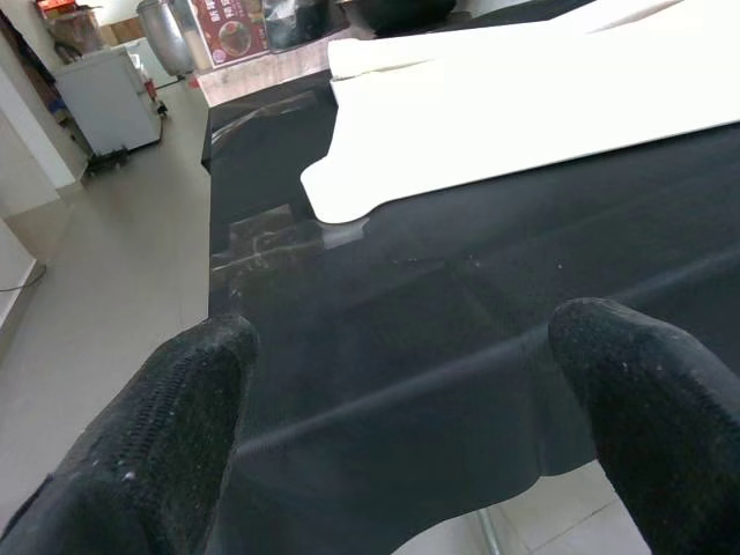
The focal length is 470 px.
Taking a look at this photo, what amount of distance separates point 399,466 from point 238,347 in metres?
0.169

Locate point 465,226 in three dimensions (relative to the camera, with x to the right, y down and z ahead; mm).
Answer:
(60, -38, 315)

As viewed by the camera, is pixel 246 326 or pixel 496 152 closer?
pixel 246 326

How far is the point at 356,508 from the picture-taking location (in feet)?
0.766

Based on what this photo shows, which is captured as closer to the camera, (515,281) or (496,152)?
(515,281)

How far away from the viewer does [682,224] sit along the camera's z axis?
26.6 cm

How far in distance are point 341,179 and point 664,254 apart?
21.6cm

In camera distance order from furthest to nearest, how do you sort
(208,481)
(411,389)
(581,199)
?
(581,199)
(411,389)
(208,481)

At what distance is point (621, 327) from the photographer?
0.263 feet

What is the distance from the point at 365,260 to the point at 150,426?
24.8 centimetres

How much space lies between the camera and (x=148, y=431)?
62 mm

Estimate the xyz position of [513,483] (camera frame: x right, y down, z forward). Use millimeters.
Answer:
(76, 111, 259)

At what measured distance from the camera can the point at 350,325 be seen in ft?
0.856

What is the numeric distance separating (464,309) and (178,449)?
7.92 inches

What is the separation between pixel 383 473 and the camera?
233mm

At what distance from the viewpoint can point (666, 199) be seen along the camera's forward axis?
0.944ft

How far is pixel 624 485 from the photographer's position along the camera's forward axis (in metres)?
0.077

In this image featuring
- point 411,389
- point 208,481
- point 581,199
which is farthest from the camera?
point 581,199

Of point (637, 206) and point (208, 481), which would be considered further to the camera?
point (637, 206)

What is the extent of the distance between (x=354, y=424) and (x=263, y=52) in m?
1.332

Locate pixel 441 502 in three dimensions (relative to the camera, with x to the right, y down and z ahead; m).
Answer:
(0.035, 0.116, 0.249)

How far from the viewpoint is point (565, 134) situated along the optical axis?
0.352m
